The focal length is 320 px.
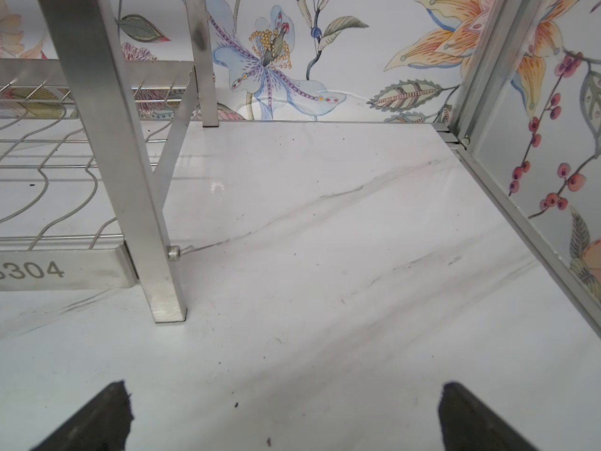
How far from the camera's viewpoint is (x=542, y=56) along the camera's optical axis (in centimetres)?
36.5

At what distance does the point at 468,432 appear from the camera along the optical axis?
0.277ft

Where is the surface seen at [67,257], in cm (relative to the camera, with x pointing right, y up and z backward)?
(-12.2, -1.6, -15.9)

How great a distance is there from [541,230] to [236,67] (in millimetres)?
417

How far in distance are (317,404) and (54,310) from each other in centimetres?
18.3

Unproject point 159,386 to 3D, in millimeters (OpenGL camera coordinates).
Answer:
(-82, -87, -181)

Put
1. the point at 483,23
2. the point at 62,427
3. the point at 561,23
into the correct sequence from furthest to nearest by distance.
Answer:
the point at 483,23, the point at 561,23, the point at 62,427

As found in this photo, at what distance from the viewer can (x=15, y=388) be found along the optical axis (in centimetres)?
17.2

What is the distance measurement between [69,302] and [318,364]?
17.3 centimetres

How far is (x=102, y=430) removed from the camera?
0.080 meters

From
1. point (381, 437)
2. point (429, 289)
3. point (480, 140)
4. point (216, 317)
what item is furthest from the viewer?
point (480, 140)

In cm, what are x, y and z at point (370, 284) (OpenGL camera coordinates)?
(5.1, -4.1, -24.4)

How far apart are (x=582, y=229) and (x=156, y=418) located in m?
0.394

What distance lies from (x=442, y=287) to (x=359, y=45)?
0.322 m

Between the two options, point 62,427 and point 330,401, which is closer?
point 62,427

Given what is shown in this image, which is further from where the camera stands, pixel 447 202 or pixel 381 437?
pixel 447 202

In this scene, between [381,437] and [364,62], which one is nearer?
[381,437]

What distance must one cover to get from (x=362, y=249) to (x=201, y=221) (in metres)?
0.141

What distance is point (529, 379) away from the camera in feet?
0.666

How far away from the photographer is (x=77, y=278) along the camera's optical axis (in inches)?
6.67

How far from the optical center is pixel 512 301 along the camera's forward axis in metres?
0.243

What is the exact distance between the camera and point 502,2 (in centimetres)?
38.2

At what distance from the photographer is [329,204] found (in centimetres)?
30.6
